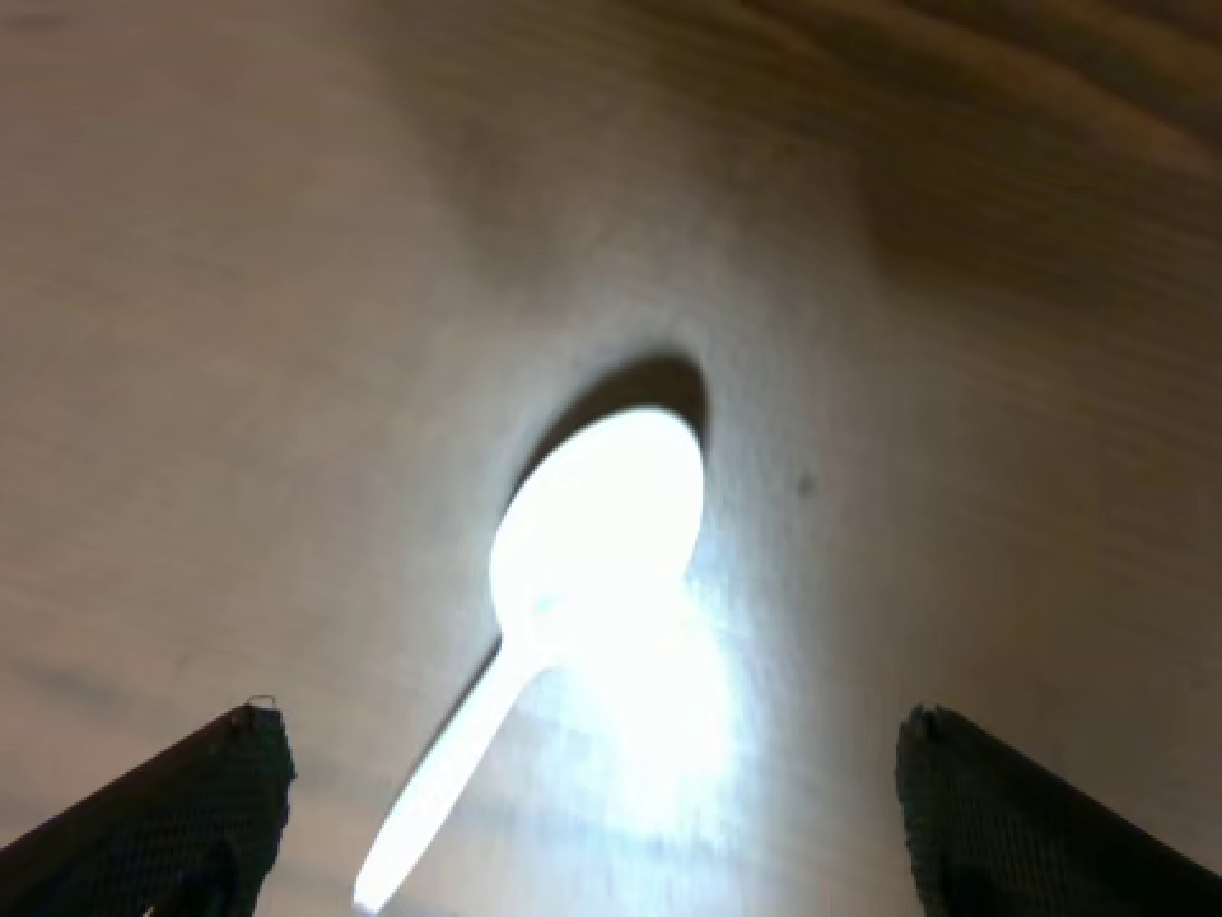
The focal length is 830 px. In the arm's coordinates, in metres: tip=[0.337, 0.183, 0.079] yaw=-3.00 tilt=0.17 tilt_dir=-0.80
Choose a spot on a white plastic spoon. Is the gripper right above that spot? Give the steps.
White plastic spoon: pixel (604, 518)
Going straight down, the gripper lands at: (616, 510)
Gap right in the picture ≈ -0.003 m
Gap up in the picture ≈ -0.002 m
Picture right, in the arm's axes = (cos(yaw), sin(yaw)) = (cos(-3.00), sin(-3.00)) = (-0.990, -0.141)
Picture up, in the arm's axes = (-sin(yaw), cos(yaw)) = (0.141, -0.990)
Move = gap right × picture right + gap up × picture up = -0.003 × (-0.990, -0.141) + (-0.002) × (0.141, -0.990) = (0.003, 0.002) m
Target = tip + move = (0.337, 0.183) + (0.003, 0.002) = (0.340, 0.185) m
Length of the move = √(0.003² + 0.002²) = 0.004 m
Lined up (within 0.02 m)? 0.004 < 0.02, so yes
